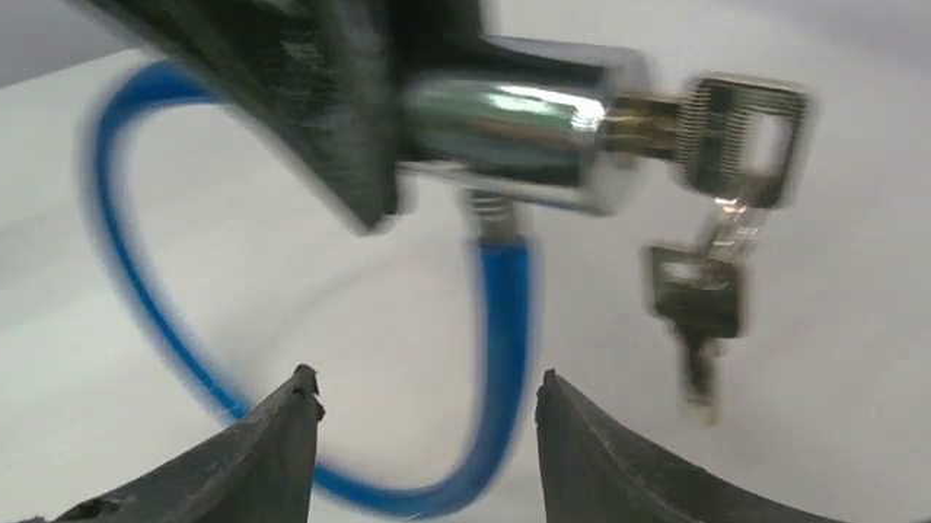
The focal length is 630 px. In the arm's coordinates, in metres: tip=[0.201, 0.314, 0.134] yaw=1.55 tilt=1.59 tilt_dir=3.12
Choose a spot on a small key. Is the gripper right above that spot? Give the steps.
Small key: pixel (695, 283)
Where the gripper would land: (429, 384)
Error right in the picture ≈ 0.046 m
Error up in the picture ≈ -0.013 m (measured parallel to the ground, though from here the point appears above the landing spot)
Picture right, in the arm's axes = (cos(yaw), sin(yaw)) = (cos(1.55), sin(1.55)) = (0.021, 1.000)
Picture up, in the arm's axes = (-sin(yaw), cos(yaw)) = (-1.000, 0.021)
Move = error right × picture right + error up × picture up = 0.046 × (0.021, 1.000) + (-0.013) × (-1.000, 0.021) = (0.014, 0.046) m
Target = tip + move = (0.201, 0.314) + (0.014, 0.046) = (0.215, 0.360) m
Length of the move = √(0.014² + 0.046²) = 0.048 m
Lined up (within 0.02 m)? 0.048 ≥ 0.02, so no
